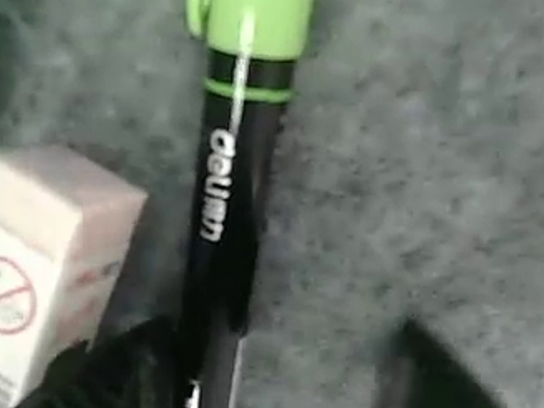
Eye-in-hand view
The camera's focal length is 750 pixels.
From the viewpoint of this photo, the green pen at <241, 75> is 10 centimeters away.
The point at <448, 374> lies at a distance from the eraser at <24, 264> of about 6 centimeters.
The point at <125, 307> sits 12 centimeters from the camera.
